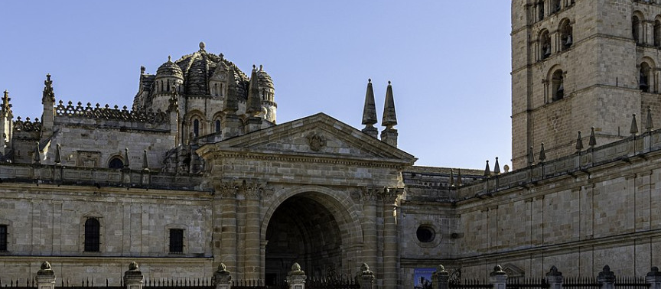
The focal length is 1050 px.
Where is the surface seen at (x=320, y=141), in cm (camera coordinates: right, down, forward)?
(-40, -11, 4350)

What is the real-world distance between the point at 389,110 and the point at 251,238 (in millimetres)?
8950

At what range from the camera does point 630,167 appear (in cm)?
3610

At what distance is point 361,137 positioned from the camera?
145 feet

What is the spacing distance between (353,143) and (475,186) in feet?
19.5

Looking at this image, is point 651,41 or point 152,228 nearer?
point 152,228

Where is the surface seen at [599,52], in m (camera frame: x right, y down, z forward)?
(14.18, -4.86, 55.49)

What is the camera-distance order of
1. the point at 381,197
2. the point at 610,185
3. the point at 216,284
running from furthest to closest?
the point at 381,197 → the point at 610,185 → the point at 216,284

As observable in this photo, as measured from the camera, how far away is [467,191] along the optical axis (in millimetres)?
46529

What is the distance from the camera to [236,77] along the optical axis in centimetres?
7180

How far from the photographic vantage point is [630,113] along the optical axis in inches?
2217

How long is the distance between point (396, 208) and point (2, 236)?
1643 cm

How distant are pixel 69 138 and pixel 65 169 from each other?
14981mm

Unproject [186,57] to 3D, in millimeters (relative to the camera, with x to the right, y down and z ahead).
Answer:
(-10335, -6222, 74934)

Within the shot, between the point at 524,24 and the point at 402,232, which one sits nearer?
the point at 402,232

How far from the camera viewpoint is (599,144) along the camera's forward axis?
54659 millimetres

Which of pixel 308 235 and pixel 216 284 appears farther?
pixel 308 235

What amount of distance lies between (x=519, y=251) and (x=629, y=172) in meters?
7.21

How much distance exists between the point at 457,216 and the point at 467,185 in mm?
1558

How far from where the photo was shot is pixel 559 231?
131 ft

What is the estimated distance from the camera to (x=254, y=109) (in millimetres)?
43711

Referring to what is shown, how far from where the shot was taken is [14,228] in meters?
39.2

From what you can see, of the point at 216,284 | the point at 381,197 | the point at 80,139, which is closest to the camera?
the point at 216,284
